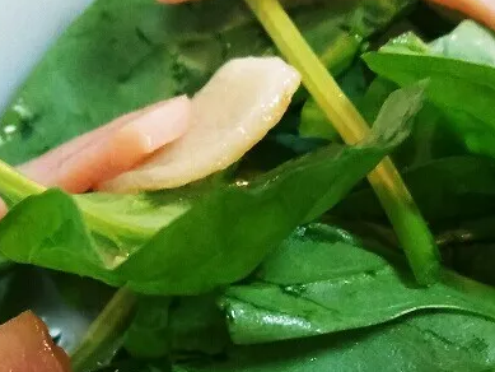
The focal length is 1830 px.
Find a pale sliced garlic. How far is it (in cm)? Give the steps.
Pixel: (219, 125)
Edges: (117, 191), (290, 66)
Apparent size = sqrt((290 - 117)^2 + (191 - 66)^2) = 213 px
Physical size ≈ 1.9 cm
Depth = focal length * physical size / apparent size = 1830 * 1.9 / 213 = 16.3 cm
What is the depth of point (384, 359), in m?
0.152
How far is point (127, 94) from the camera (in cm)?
18.4
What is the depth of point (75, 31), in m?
0.183
